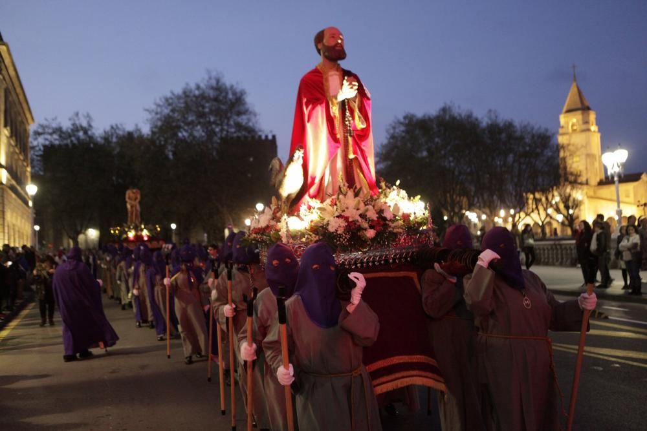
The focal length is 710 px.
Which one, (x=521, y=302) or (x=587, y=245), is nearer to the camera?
(x=521, y=302)

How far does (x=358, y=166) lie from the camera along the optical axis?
7.55m

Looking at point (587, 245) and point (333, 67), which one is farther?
point (587, 245)

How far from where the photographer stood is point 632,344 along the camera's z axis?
34.9 ft

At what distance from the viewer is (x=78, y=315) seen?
12.3 metres

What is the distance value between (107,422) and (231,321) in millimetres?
1774

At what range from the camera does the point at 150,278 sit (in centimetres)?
1475

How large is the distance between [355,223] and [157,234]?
979 inches

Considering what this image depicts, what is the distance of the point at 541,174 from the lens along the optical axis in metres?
54.8

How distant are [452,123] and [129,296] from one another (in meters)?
33.7

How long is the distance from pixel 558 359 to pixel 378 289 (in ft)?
16.3

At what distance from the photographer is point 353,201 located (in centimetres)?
652

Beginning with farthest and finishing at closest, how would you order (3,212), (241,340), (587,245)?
(3,212) → (587,245) → (241,340)

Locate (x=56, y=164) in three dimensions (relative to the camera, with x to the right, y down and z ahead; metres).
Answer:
(-22.06, -4.23, 58.41)

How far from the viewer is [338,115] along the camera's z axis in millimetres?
7598

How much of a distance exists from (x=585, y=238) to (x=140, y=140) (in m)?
39.5

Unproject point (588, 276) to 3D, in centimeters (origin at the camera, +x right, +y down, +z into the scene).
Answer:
(205, 48, 546)

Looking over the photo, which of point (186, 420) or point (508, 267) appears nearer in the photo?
point (508, 267)

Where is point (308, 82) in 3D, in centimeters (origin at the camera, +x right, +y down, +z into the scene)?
(-16, -145, 766)

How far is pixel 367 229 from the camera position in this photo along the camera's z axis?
246 inches

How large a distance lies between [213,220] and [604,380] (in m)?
46.8

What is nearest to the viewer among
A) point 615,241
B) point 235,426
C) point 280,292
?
point 280,292

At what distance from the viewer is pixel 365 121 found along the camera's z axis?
7793 millimetres
